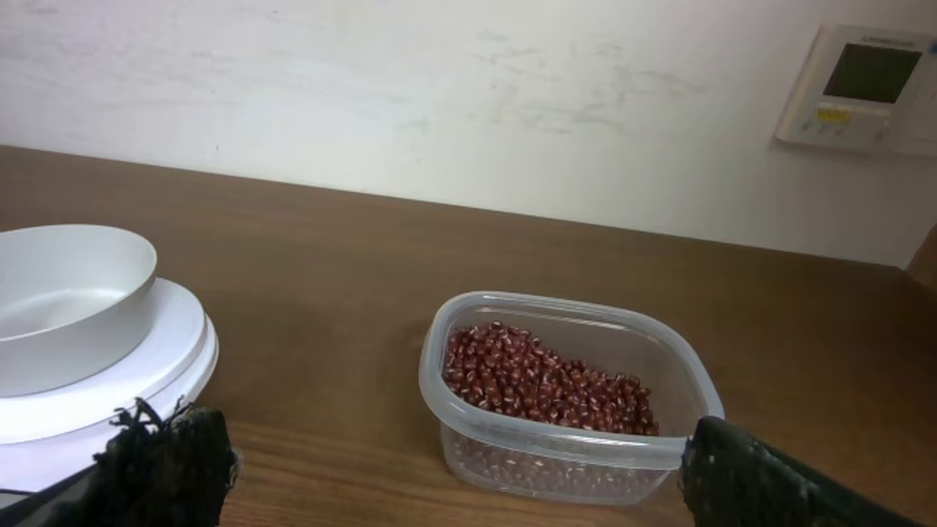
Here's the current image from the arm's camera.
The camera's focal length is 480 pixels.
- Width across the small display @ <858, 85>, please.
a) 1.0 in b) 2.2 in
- b
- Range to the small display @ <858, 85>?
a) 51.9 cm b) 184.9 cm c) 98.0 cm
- a
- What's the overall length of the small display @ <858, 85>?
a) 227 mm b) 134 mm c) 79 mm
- c
